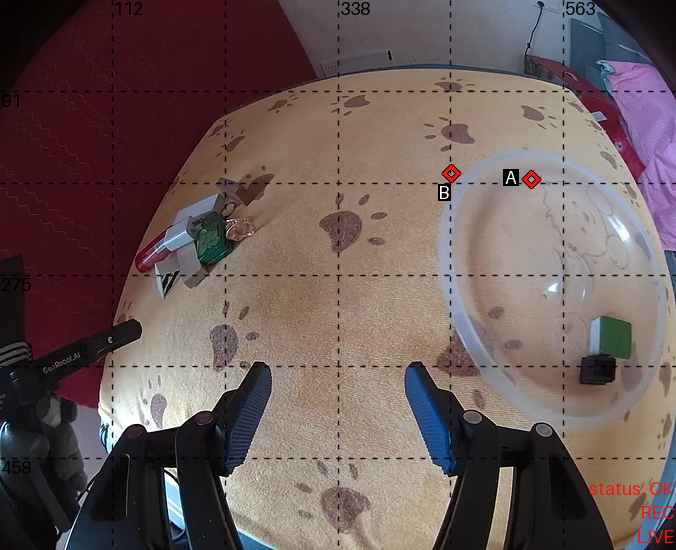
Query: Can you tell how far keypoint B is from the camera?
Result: roughly 8.4 inches
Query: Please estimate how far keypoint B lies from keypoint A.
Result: roughly 3.3 inches
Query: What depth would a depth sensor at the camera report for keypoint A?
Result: roughly 7.1 inches
